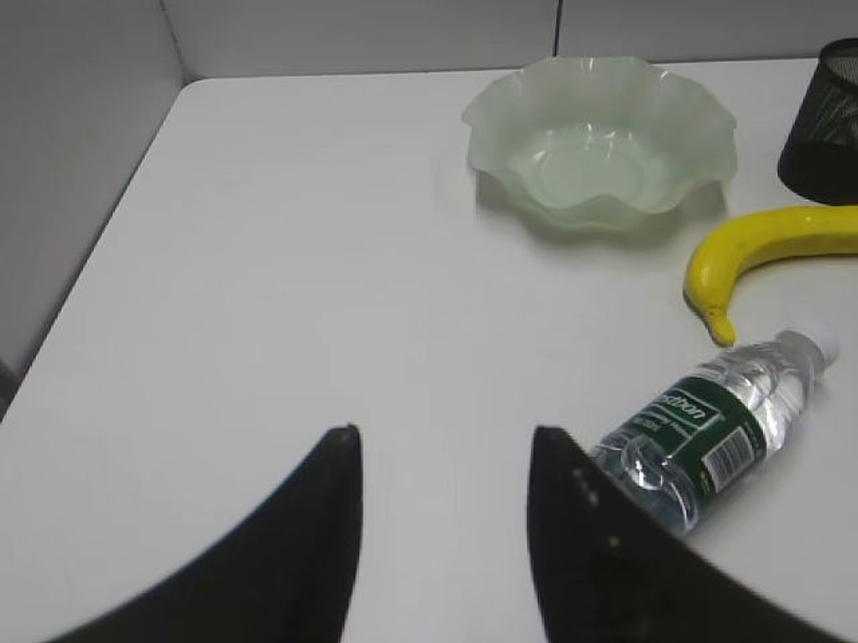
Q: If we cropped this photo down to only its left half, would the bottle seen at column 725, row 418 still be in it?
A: No
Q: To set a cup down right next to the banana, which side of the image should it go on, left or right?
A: Right
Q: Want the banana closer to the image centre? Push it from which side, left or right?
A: Right
